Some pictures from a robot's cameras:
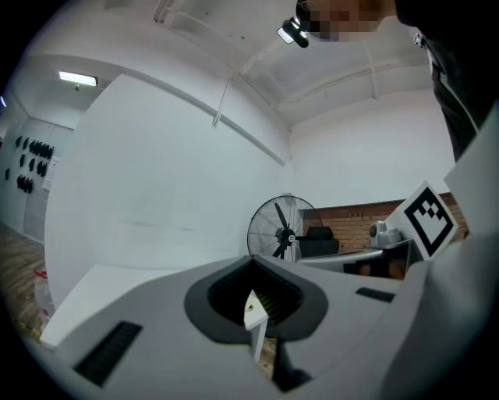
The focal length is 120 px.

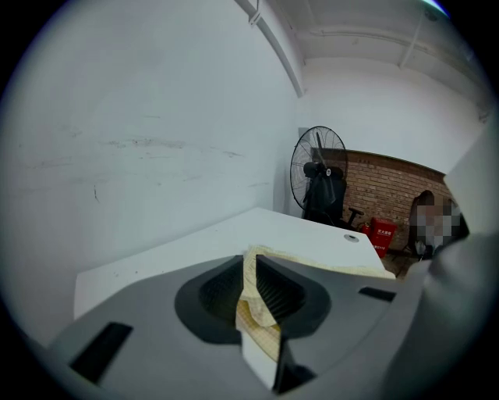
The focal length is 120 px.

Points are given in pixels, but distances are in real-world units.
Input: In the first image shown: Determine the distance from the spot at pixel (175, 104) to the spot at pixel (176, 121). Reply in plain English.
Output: A string stretched from the spot at pixel (175, 104) to the spot at pixel (176, 121) would measure 19.7 centimeters.
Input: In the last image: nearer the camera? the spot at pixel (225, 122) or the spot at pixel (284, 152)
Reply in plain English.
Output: Checking the spot at pixel (225, 122) against the spot at pixel (284, 152), the one with less depth is the spot at pixel (225, 122).
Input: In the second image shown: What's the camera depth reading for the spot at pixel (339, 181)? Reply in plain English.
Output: In camera coordinates, the spot at pixel (339, 181) has a depth of 128.5 centimeters.
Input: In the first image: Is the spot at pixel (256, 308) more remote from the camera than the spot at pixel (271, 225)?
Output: no
